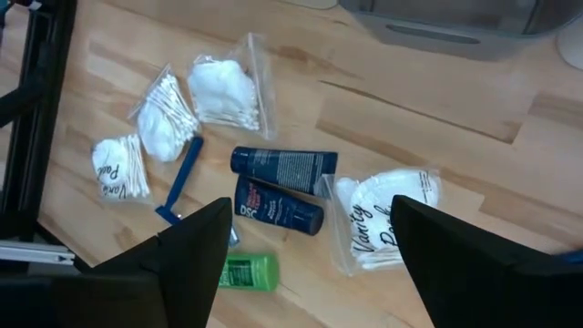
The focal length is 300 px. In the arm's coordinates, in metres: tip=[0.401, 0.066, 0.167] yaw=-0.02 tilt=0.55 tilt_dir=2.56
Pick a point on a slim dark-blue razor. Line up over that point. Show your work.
Slim dark-blue razor: pixel (183, 178)
Spot straight below the gripper: (388, 173)
Offset right in the image ≈ -0.232 m
Offset up in the image ≈ -0.019 m
Image right, in the arm's axes = (cos(yaw), sin(yaw)) = (cos(-0.02), sin(-0.02)) = (1.000, -0.020)
Image up, in the arm's axes = (-sin(yaw), cos(yaw)) = (0.020, 1.000)
Move = offset right * image right + offset up * image up = -0.232 * (1.000, -0.020) + (-0.019) * (0.020, 1.000) = (-0.232, -0.014) m
New position = tip + move = (0.401, 0.066) + (-0.232, -0.014) = (0.169, 0.052) m
Length of the move = sqrt((-0.232)^2 + (-0.014)^2) = 0.232 m
Lined up before moving (within 0.02 m)? 0.232 >= 0.02, so no
